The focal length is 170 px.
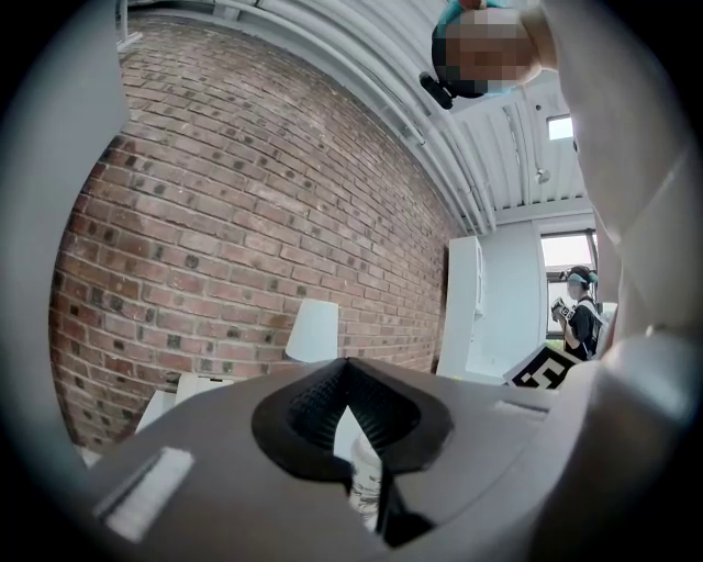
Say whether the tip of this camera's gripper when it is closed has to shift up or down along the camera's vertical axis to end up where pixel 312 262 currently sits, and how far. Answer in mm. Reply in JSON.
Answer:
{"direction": "up", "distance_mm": 113}

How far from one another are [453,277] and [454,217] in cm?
112.0

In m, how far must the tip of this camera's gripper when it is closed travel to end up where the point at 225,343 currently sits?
0.52

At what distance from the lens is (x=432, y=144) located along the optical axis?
3.946 ft

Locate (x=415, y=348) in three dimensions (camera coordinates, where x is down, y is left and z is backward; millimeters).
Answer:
(529, -498, -1141)

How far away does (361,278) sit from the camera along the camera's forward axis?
79.4 cm

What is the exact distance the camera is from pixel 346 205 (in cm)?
74.8

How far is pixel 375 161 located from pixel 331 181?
1.457 ft

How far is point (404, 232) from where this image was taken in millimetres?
1079

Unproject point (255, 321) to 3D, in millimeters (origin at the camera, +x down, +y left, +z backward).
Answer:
(138, 302, -484)

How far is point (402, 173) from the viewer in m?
1.13

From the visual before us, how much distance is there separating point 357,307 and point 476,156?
7.536 feet

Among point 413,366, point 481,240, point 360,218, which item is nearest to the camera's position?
point 360,218

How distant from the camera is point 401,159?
114.9 centimetres

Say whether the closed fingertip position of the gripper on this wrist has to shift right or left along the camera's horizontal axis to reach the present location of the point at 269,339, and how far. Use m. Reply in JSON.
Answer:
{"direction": "left", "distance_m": 0.276}

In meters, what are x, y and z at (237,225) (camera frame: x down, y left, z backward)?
(-0.167, 0.352, -0.455)

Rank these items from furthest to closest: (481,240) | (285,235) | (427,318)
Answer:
(481,240) > (427,318) > (285,235)

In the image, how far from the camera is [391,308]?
0.94 metres

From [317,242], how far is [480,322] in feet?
8.63

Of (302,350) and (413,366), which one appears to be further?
(413,366)

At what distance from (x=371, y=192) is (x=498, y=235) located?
8.888 feet

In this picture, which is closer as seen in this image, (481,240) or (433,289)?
(433,289)

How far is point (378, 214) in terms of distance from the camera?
0.90 meters

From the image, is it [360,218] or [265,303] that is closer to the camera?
[265,303]

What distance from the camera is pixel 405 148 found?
123.5 cm

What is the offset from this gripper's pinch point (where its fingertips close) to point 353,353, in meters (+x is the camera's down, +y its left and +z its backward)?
(0.306, -0.010, -0.633)

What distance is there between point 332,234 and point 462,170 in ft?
6.53
